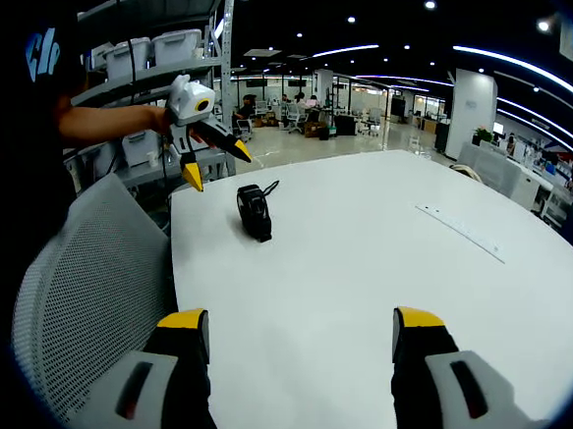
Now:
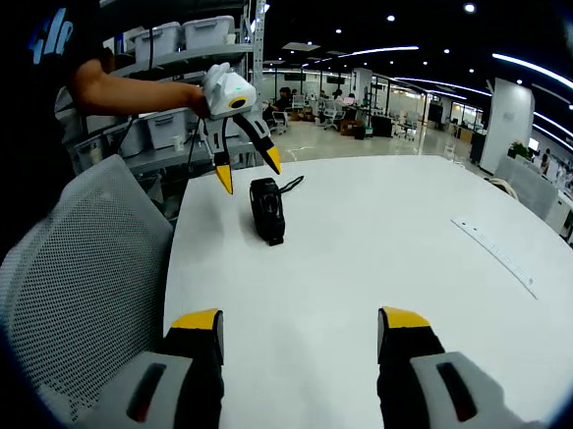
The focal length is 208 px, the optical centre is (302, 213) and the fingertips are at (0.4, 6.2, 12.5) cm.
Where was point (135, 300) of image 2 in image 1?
[139, 307]
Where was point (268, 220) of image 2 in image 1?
[257, 220]
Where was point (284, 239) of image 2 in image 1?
[272, 235]
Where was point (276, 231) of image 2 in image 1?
[264, 229]
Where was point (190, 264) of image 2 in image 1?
[186, 268]
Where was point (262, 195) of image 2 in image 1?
[251, 199]
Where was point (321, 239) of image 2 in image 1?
[304, 233]
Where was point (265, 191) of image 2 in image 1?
[253, 195]
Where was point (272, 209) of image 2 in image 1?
[260, 210]
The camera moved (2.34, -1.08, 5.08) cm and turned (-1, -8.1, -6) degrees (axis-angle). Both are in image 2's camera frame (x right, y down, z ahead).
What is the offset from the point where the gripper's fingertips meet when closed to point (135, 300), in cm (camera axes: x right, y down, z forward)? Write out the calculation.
Same point in image 1: (139, 307)
Lens distortion: too large to triangulate
Depth by eye ≈ 19.7 cm
Right of the camera ≈ -22.8 cm
Down from the camera ≈ 11.9 cm
From the fingertips = (right, down, depth) - fingertips = (-22.8, 11.9, 19.7) - (0.4, 6.2, 12.5) = (-23.2, 5.7, 7.2) cm
Is that point where the fingertips would close? no
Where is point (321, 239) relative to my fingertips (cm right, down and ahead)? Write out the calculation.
Same point in image 1: (304, 233)
Lens distortion: too large to triangulate
Depth by eye ≈ 34.4 cm
Right of the camera ≈ 3.3 cm
Down from the camera ≈ 4.2 cm
From the fingertips = (right, down, depth) - fingertips = (3.3, 4.2, 34.4) - (0.4, 6.2, 12.5) = (2.9, -2.0, 21.9) cm
Is that point where the fingertips would close? no
